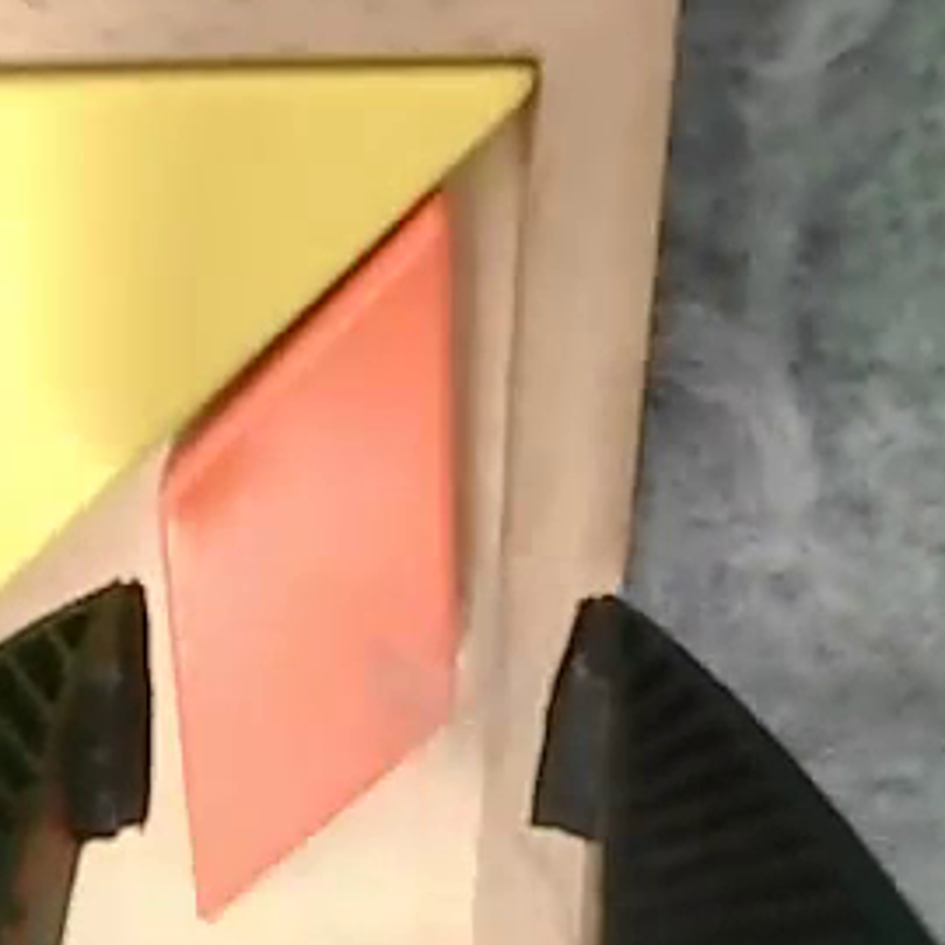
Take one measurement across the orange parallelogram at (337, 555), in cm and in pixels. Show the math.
Physical size ≈ 2.4 cm
Endpoints: (166, 559), (453, 553)
Size in the image = sqrt((453 - 166)^2 + (559 - 553)^2) = 287 px
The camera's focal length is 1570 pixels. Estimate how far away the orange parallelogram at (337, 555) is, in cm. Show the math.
Distance from the camera = focal length * physical size / size in the image = 1570 * 2.4 / 287 = 13.1 cm
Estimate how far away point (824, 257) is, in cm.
13.0
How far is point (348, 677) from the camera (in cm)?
13.9
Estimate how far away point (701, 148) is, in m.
0.127
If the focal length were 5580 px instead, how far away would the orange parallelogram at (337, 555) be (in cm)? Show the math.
Distance from the camera = focal length * physical size / size in the image = 5580 * 2.4 / 287 = 46.7 cm
